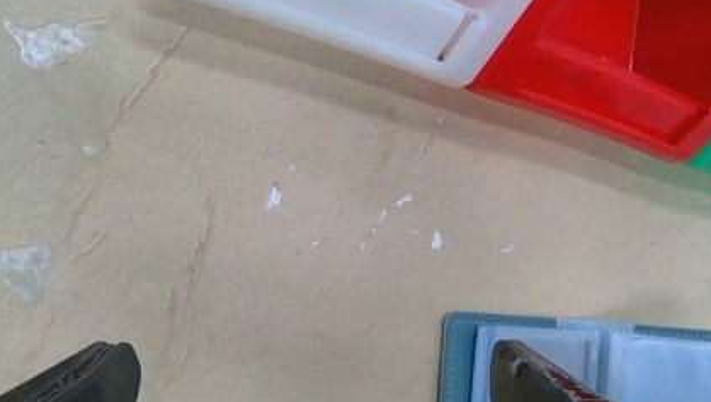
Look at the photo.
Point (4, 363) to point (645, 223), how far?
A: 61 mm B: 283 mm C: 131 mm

B

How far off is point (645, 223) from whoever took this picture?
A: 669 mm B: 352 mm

B

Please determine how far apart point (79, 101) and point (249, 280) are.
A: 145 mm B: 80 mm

B

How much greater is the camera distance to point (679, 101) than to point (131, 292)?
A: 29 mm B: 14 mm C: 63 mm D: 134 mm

C

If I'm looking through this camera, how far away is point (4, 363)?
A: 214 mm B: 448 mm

A

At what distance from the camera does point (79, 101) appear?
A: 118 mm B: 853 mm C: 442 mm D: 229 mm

D

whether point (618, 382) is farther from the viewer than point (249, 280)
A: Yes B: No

A

